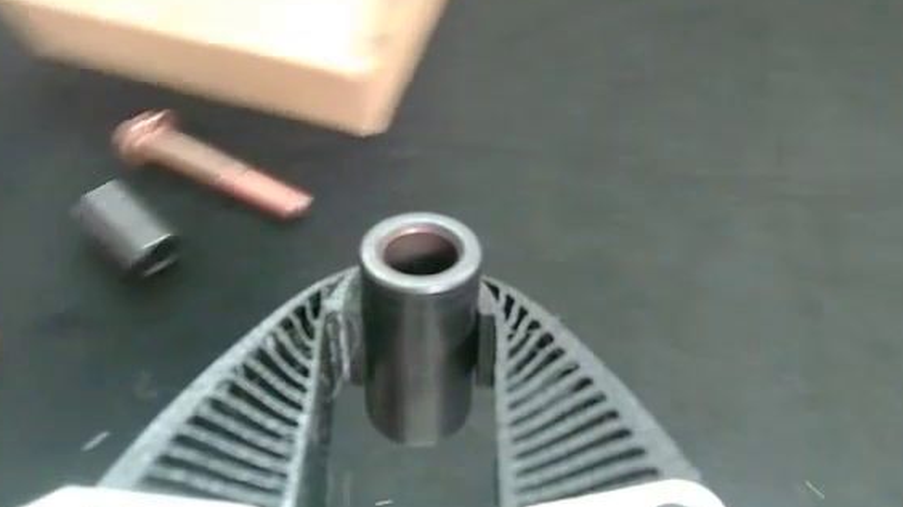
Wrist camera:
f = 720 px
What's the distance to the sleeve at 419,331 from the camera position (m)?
around 0.11 m
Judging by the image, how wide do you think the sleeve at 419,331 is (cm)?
around 2 cm
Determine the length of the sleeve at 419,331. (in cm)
around 4 cm
